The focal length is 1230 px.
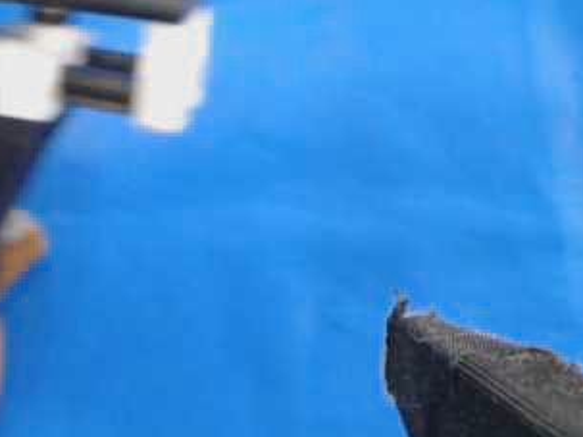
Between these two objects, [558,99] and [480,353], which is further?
[558,99]

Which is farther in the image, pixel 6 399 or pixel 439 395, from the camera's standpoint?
pixel 6 399

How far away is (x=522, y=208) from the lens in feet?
1.314

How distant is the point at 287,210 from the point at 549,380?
27.5cm

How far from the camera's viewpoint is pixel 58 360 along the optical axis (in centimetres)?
37.7

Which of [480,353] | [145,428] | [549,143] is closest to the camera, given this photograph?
[480,353]

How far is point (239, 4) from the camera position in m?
0.442

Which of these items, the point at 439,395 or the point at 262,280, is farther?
the point at 262,280

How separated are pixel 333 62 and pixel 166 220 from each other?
3.23 inches

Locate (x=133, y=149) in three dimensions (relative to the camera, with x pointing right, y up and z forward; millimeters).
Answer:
(-53, 24, 415)

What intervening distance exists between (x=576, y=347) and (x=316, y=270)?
8.2cm

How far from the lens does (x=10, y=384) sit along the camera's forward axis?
14.72 inches

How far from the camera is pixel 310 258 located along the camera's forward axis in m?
0.393

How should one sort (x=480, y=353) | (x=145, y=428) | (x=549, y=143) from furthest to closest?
(x=549, y=143) → (x=145, y=428) → (x=480, y=353)

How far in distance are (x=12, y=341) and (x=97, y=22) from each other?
0.410ft

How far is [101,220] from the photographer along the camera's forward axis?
402 millimetres

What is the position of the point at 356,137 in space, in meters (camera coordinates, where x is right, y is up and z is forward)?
(0.022, 0.027, 0.414)

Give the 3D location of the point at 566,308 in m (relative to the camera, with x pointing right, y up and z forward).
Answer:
(0.084, -0.028, 0.384)

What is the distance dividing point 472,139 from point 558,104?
0.031m

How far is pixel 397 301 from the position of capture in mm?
385

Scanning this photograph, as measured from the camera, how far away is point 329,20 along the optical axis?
1.434ft

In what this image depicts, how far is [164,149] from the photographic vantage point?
414 mm

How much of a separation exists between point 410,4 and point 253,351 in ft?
0.461
